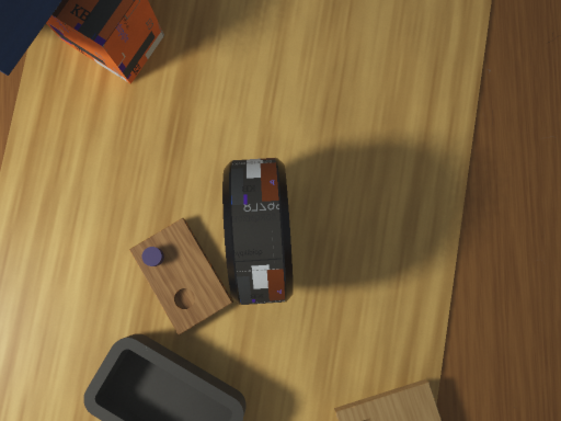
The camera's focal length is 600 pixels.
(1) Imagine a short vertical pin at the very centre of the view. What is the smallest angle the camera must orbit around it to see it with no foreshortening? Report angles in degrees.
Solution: 84
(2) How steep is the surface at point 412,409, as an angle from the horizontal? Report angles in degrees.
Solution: 0
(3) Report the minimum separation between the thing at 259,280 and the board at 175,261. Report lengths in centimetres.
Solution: 1.2
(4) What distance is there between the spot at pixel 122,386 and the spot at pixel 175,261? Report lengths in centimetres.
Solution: 8.5
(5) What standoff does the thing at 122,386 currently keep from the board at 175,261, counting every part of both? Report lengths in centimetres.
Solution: 1.2
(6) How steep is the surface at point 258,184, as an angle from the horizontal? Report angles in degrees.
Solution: 31
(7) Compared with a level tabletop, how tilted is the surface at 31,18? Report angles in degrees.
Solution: 52
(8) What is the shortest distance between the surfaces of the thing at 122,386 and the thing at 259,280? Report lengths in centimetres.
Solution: 5.2
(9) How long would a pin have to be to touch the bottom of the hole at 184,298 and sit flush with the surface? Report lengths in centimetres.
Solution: 0.4
